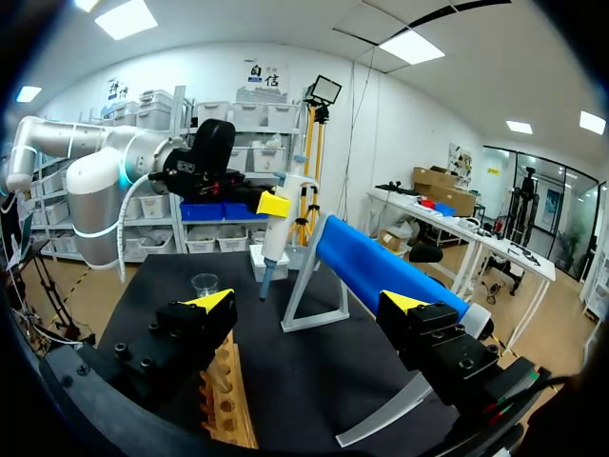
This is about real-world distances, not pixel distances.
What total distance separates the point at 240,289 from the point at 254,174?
1.348m

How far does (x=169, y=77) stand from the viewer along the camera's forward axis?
1.464 m

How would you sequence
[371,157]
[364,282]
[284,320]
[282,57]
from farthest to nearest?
[371,157] > [282,57] > [284,320] > [364,282]

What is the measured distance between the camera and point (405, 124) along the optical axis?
2.674 meters

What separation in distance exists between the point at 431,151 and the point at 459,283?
2.675m

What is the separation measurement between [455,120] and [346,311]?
182.93 inches

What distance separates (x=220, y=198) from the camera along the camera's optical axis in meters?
0.233

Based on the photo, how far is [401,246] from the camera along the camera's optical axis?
222.8cm

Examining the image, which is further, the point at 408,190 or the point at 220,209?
the point at 408,190

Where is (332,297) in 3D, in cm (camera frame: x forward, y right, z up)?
(52.6, 6.6, -20.7)

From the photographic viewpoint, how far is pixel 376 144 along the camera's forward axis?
8.584 feet

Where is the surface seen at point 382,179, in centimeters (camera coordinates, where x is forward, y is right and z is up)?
(283.1, 110.2, 65.0)

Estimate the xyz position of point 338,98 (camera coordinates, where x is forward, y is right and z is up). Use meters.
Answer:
(2.236, 0.385, 1.614)

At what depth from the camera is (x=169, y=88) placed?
4.986ft

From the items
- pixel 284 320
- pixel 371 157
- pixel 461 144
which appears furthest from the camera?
pixel 461 144

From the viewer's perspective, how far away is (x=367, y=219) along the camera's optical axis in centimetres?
284.8

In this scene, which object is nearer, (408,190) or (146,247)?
(146,247)

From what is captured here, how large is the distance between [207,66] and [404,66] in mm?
2569

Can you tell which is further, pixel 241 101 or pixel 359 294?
pixel 241 101

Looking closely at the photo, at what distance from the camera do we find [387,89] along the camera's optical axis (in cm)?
239.4

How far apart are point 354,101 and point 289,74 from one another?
3.068 ft

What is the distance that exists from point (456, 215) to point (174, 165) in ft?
10.906

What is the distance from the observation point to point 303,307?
0.481 metres
